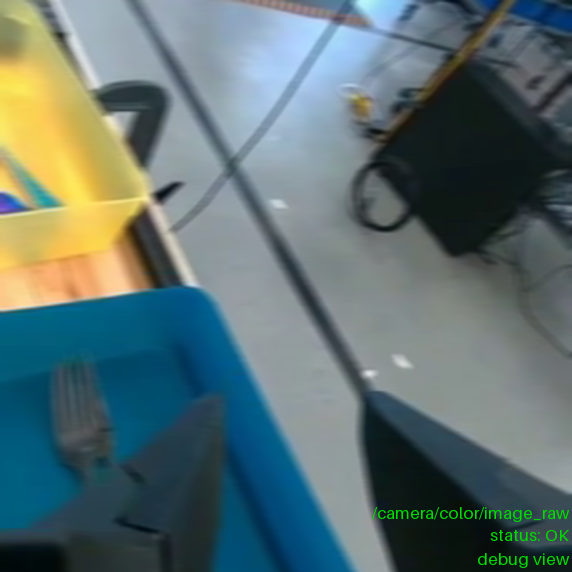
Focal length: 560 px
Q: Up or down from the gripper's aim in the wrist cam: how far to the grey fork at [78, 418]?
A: Down 134 mm
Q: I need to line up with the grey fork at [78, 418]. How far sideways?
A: Left 120 mm
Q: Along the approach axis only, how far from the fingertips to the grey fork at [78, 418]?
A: Around 222 mm
